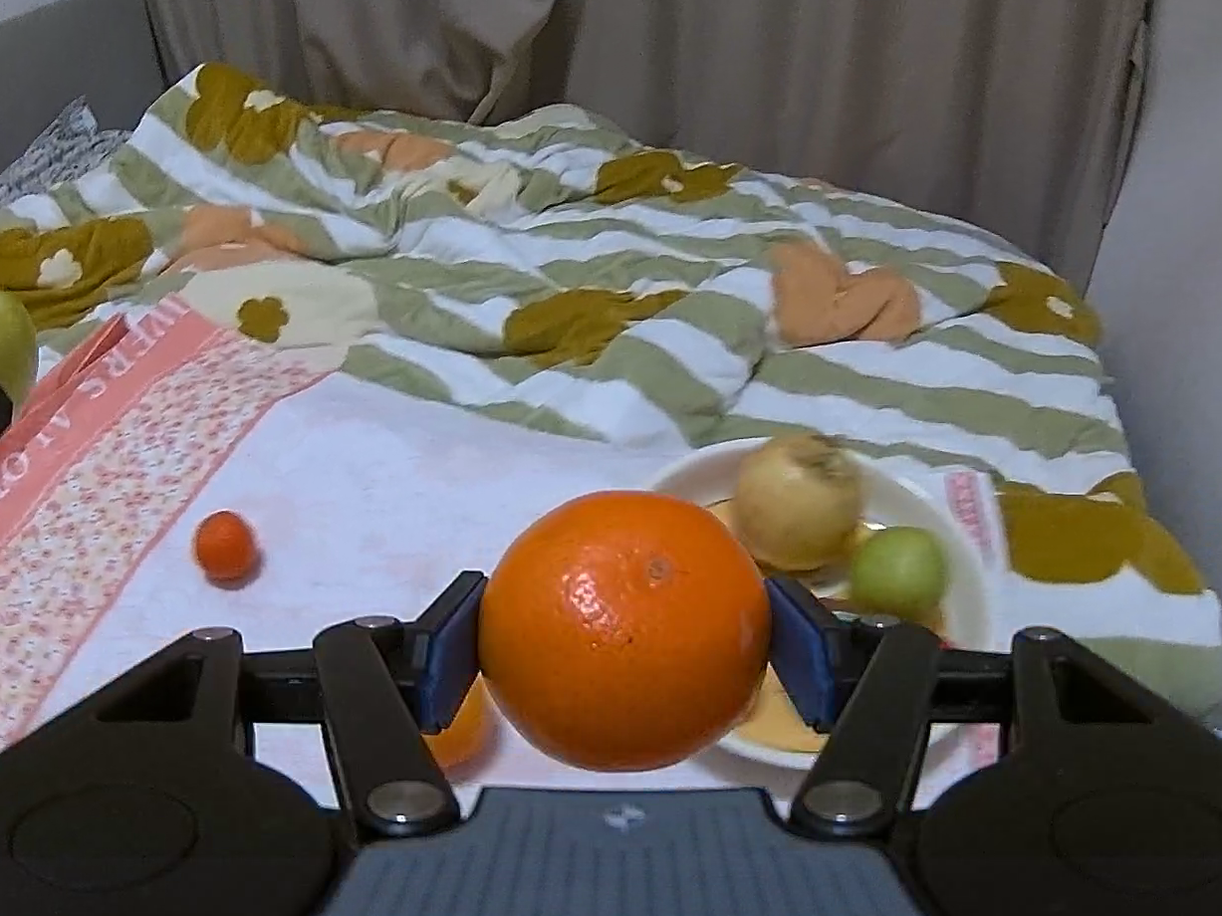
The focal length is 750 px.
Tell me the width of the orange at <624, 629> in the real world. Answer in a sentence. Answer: The real-world width of the orange at <624, 629> is close to 5.0 cm.
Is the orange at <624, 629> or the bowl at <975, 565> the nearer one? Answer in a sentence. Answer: Looking at the orange at <624, 629> and the bowl at <975, 565>, the camera sits closer to the orange.
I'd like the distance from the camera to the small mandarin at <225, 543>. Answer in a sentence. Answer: The small mandarin at <225, 543> appears at a camera distance of 34.5 cm.
